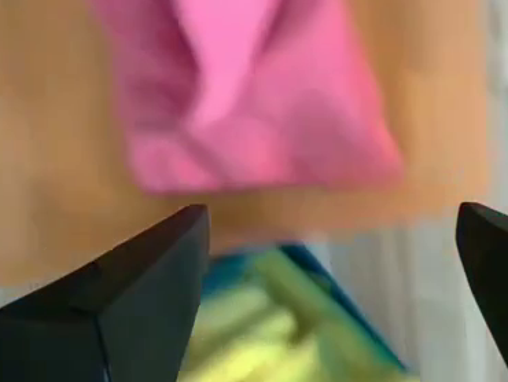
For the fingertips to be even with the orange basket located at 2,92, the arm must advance 6.0 inches.
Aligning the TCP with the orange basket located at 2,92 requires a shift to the left.
